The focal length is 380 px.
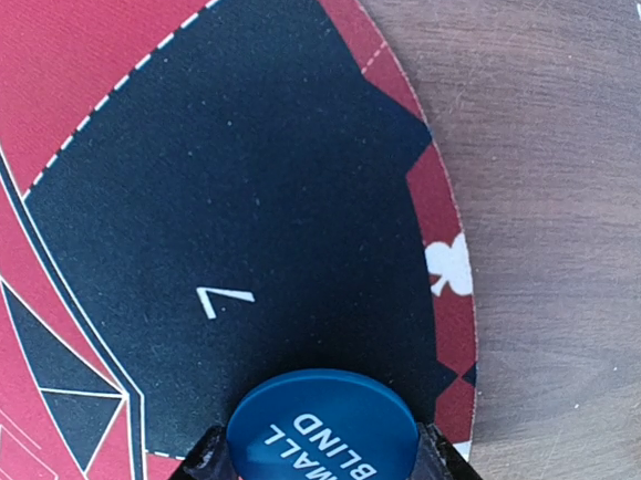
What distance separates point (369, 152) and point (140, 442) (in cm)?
11.1

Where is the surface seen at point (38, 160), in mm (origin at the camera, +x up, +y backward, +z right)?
(23, -84, -80)

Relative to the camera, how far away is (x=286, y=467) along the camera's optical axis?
0.276 ft

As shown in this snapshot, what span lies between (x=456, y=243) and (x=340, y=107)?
4.0 cm

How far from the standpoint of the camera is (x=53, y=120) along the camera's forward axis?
0.082 meters

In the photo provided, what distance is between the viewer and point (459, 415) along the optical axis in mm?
90

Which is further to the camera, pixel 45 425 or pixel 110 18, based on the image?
pixel 45 425

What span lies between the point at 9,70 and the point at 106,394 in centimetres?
10.5

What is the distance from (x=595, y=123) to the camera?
74 mm

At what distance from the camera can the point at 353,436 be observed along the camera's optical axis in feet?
0.269

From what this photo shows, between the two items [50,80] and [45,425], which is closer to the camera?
[50,80]

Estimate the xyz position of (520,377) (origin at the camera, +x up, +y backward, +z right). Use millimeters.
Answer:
(-38, -89, 55)

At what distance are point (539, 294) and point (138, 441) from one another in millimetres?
126

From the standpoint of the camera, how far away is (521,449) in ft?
0.306

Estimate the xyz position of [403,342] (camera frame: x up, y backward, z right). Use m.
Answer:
(-0.024, -0.087, 0.020)

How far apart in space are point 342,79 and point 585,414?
0.120 meters

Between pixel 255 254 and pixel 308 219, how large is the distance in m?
0.015

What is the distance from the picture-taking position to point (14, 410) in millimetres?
105

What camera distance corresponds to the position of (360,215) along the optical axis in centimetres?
8.1

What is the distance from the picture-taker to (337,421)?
0.082 metres
